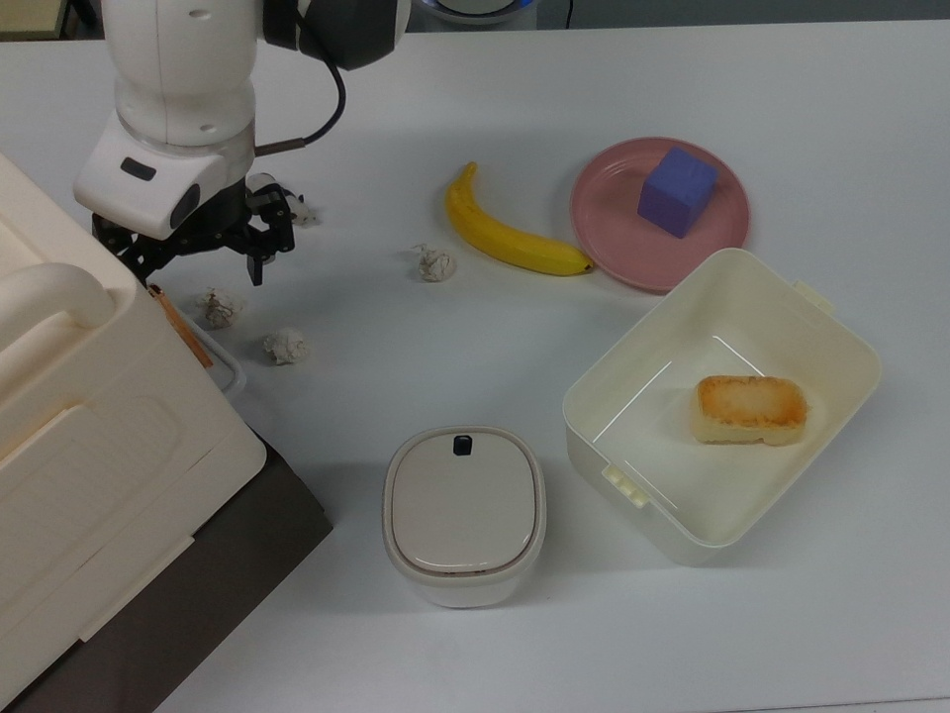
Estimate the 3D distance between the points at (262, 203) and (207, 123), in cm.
14.7
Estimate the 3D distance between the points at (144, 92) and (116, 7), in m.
0.05
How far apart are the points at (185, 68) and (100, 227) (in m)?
0.20
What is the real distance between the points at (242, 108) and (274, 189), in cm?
14.0
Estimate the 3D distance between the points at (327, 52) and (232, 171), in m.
0.10
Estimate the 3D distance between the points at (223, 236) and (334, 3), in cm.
21.7
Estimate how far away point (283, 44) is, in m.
0.60
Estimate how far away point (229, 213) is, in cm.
64.9
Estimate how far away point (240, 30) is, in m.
0.52
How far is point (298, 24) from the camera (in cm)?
57.7
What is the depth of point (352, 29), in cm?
57.6
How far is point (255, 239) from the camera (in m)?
0.75
